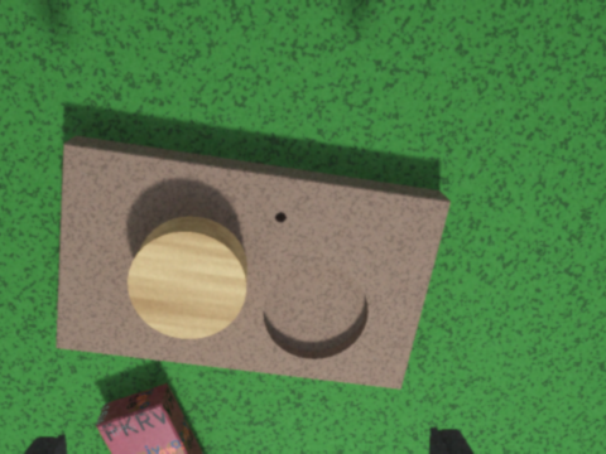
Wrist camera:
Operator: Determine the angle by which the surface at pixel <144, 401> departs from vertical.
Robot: 0 deg
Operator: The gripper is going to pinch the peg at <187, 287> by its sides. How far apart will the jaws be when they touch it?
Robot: 4.0 cm
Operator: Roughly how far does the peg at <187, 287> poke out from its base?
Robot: 1.6 cm
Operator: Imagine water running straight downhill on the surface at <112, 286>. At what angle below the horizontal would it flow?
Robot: 0 deg
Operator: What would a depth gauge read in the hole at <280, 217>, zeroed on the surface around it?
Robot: 0.6 cm
